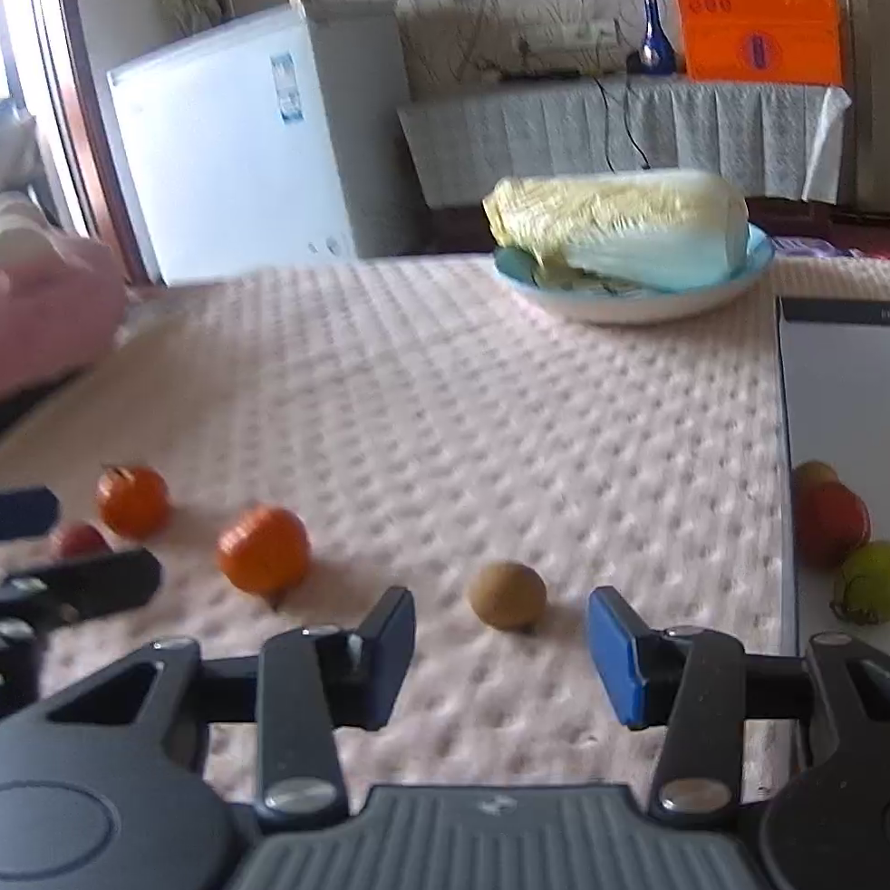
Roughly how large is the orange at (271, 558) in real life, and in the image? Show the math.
Physical size ≈ 3.6 cm
Edge pixels: (237, 519), (295, 585)
Size in the image = √((295 - 237)² + (585 - 519)²) = 88 px
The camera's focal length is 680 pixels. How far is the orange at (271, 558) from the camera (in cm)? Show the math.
Distance from the camera = focal length × physical size / size in the image = 680 × 3.6 / 88 = 27.8 cm
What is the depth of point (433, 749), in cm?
20.0
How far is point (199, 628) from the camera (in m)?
0.26
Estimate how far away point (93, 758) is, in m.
0.05
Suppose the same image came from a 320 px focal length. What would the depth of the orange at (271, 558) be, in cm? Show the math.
Distance from the camera = focal length × physical size / size in the image = 320 × 3.6 / 88 = 13.1 cm
